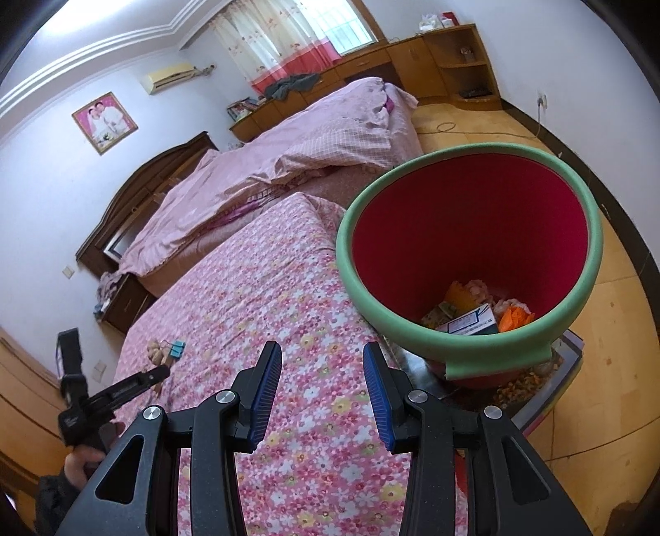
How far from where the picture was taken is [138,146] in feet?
5.94

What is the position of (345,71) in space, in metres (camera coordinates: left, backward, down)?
(-0.229, -2.094, -2.318)

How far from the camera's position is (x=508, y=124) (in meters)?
1.21

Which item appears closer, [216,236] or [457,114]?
[216,236]

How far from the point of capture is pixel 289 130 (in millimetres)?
1359

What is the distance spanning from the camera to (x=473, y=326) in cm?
29.1

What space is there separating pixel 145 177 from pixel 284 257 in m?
2.49

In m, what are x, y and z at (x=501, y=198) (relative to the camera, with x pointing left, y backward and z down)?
(-0.215, -0.244, -0.103)

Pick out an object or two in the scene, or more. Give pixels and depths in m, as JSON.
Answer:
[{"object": "red bin", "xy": [470, 230], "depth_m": 0.305}]

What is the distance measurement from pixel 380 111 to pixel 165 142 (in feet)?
8.07

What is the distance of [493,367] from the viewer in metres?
0.13

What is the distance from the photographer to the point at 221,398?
7.4 centimetres

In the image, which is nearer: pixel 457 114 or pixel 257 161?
pixel 257 161

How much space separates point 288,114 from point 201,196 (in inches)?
74.12

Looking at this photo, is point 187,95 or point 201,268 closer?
point 201,268

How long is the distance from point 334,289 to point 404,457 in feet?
0.51

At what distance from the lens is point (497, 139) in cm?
117.0

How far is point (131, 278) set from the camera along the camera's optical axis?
146.8cm
